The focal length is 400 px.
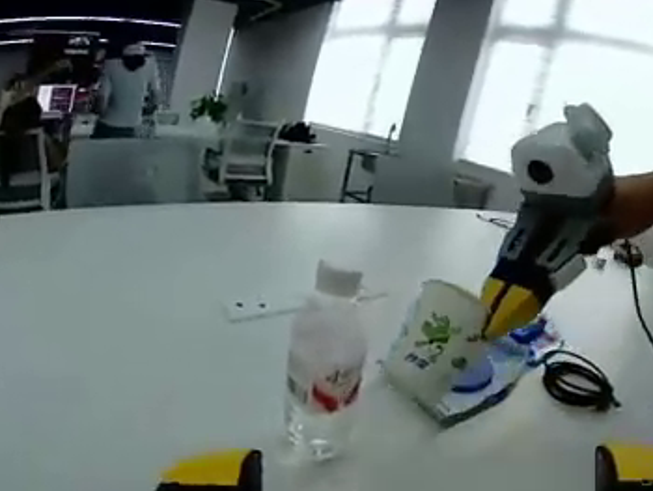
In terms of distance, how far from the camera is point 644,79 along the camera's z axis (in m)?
1.720

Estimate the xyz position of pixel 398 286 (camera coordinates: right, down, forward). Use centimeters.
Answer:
(13.1, 7.5, 70.6)

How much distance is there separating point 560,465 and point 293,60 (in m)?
5.480

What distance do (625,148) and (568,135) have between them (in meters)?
2.385

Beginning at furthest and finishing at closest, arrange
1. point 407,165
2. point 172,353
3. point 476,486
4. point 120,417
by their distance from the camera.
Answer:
1. point 407,165
2. point 172,353
3. point 120,417
4. point 476,486

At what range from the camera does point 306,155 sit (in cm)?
355.7

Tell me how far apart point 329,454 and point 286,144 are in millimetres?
3320

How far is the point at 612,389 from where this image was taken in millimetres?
401

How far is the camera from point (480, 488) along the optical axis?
0.279 metres

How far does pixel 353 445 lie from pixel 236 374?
15.0 cm

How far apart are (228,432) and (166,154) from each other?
3.199ft

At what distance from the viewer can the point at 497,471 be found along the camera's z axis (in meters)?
0.298

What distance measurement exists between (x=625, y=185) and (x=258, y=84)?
6.172 m

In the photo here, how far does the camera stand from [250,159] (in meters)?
3.342

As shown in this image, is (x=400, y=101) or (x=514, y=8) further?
(x=400, y=101)

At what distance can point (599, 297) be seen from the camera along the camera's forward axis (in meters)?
0.839

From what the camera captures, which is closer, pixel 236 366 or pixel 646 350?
pixel 236 366

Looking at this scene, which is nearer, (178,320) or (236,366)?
(236,366)

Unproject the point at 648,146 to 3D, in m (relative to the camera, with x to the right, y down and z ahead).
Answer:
(1.907, -0.679, 1.756)

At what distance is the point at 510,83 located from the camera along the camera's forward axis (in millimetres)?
2562

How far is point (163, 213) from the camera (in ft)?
2.999

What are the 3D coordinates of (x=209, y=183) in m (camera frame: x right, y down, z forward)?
(-1.041, -0.540, 3.330)

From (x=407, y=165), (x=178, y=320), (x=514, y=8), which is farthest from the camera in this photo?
(x=514, y=8)
